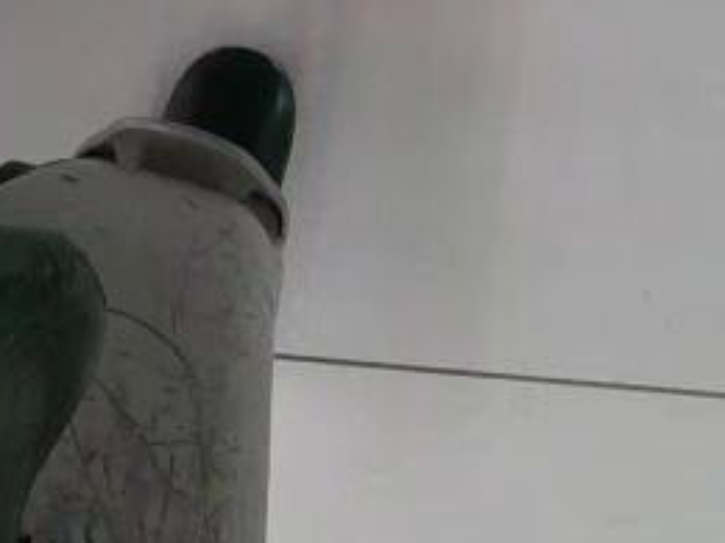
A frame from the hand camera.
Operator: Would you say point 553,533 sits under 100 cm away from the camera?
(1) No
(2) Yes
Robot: 2
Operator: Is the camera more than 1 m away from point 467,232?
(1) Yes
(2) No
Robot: 2
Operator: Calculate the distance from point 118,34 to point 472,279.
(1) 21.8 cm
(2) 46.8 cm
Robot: 1
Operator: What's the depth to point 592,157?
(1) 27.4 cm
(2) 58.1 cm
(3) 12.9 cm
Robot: 2
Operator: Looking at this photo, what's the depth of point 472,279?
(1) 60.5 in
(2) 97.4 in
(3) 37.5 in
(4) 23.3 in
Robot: 4
